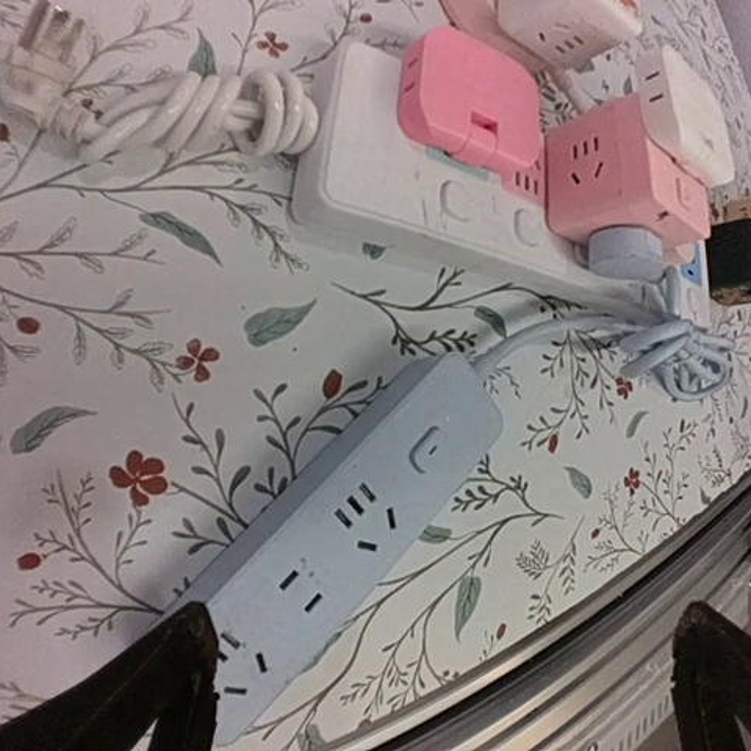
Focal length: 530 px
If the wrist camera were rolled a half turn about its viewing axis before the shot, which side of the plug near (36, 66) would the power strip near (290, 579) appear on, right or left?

Left

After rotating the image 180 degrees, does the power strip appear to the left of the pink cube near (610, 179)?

No

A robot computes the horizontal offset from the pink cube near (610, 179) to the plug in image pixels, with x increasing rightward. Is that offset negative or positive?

Negative

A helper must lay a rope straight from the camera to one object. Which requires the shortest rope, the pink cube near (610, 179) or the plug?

The plug

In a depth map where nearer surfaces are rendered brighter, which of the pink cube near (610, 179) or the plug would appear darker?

The pink cube

